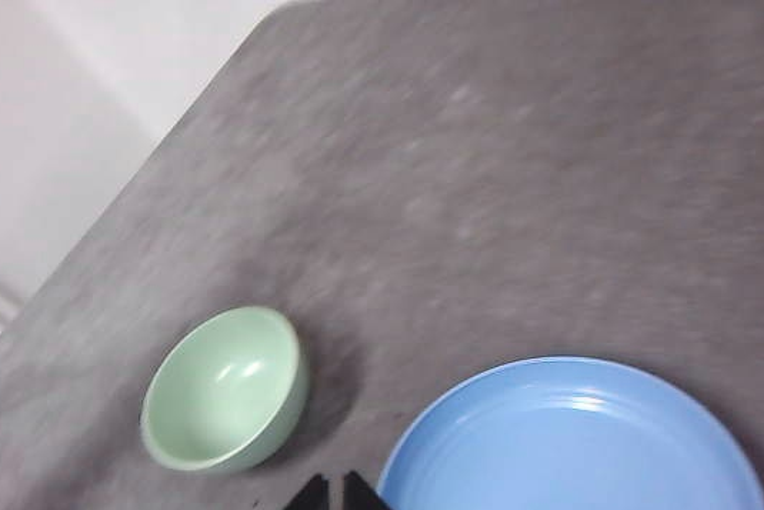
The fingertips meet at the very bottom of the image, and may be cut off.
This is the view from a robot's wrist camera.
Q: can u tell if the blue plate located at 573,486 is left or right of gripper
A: right
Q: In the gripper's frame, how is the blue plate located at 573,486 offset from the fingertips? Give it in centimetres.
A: right 13.5 cm / down 13.6 cm / forward 20.4 cm
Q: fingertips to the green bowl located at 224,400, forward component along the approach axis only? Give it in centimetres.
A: 37.2 cm
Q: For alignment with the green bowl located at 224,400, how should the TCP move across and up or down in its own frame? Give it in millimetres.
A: left 89 mm / down 166 mm
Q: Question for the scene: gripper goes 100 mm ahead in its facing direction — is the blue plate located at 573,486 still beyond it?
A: yes
